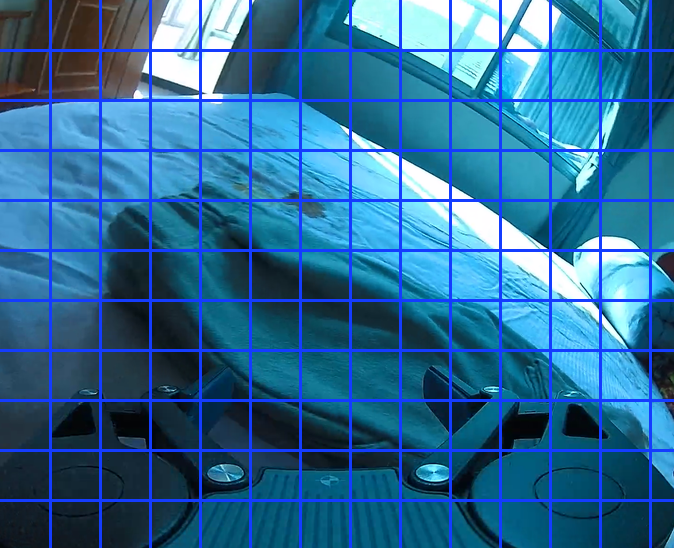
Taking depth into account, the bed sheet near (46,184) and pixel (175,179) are 5.6 inches apart.
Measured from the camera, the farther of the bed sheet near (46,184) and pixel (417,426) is the bed sheet near (46,184).
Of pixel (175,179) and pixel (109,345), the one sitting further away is pixel (175,179).
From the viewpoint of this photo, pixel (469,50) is 61.3 inches away.
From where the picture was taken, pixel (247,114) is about 27.5 inches away.
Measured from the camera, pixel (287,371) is 7.0 inches away.
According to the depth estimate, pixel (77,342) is 5.5 inches from the camera.
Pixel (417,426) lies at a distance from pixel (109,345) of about 6.8 inches.
